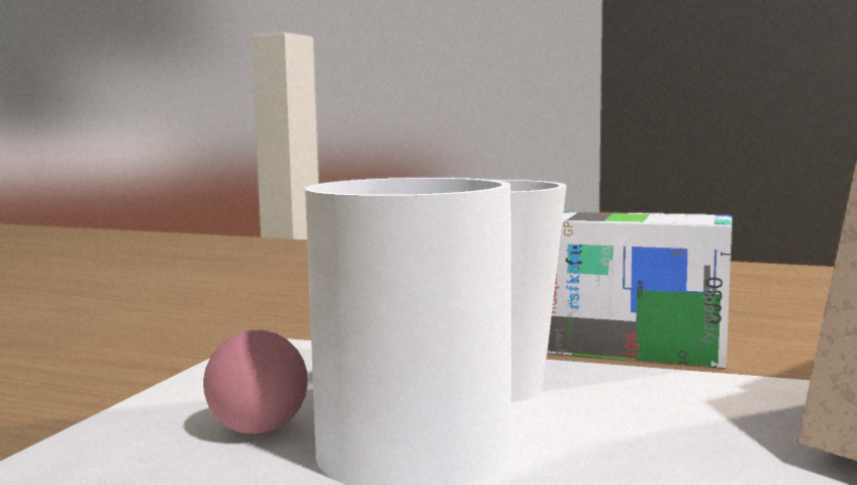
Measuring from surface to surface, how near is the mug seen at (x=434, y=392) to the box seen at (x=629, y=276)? 9.1 centimeters.
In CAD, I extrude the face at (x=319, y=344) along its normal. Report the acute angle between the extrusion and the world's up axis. 90°.
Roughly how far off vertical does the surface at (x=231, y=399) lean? 1°.
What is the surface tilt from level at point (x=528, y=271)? 84°.
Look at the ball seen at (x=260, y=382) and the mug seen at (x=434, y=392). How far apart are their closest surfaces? 1.0 centimeters.
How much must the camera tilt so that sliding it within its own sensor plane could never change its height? 81°.
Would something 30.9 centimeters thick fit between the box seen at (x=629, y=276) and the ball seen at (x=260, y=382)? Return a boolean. False
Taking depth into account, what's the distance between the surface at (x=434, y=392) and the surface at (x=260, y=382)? 8.0 centimeters.
